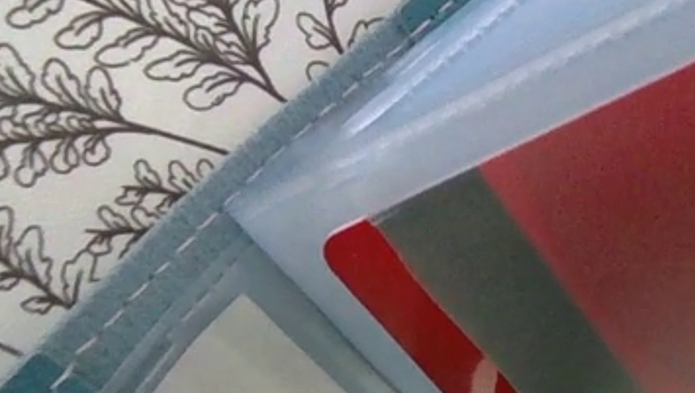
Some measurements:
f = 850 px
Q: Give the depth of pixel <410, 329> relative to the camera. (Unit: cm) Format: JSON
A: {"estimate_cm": 8.2}
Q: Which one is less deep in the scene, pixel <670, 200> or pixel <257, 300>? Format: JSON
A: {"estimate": "pixel <670, 200>"}
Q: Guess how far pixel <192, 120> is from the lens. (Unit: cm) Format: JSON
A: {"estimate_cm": 8.2}
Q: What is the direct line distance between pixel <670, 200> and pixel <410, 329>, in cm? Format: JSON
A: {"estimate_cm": 3.0}
